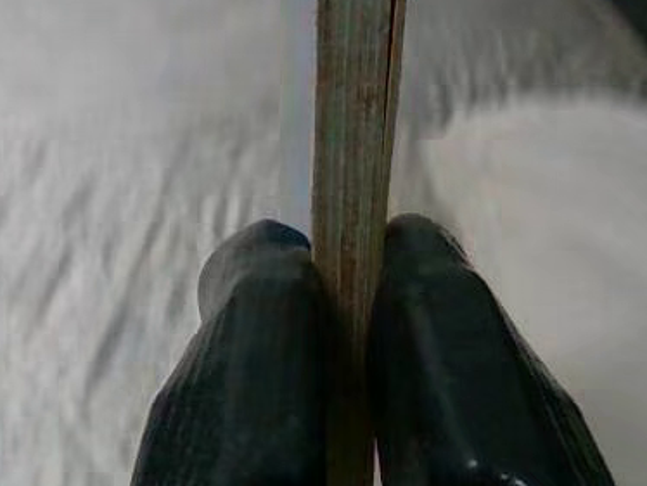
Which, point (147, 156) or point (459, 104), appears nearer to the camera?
point (147, 156)

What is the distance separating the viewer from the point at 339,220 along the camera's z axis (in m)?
0.082

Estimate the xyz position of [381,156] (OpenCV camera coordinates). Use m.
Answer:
(0.007, -0.010, 0.081)

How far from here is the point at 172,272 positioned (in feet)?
1.981

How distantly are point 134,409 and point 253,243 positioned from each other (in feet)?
1.422

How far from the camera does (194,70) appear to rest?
916 mm

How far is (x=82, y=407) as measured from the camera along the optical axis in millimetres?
484

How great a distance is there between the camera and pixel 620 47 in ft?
3.560

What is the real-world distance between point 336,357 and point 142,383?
0.451 metres

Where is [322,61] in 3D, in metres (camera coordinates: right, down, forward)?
(0.000, -0.020, 0.078)

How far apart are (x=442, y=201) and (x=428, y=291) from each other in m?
0.608

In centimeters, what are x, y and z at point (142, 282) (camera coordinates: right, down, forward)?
(-15.5, 3.4, 59.0)

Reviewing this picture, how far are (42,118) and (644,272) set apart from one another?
2.120 ft

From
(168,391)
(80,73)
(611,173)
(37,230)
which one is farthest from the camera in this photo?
(80,73)

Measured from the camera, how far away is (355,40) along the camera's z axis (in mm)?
77

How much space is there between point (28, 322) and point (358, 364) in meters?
0.513

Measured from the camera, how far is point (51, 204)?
66.0 cm

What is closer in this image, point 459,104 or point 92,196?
point 92,196

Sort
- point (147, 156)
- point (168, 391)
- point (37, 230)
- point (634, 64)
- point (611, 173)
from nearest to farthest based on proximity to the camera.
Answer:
point (168, 391)
point (611, 173)
point (37, 230)
point (147, 156)
point (634, 64)

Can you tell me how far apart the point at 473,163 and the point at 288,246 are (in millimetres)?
564

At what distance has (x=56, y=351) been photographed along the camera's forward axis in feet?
1.707

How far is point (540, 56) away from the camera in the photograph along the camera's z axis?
3.416 ft
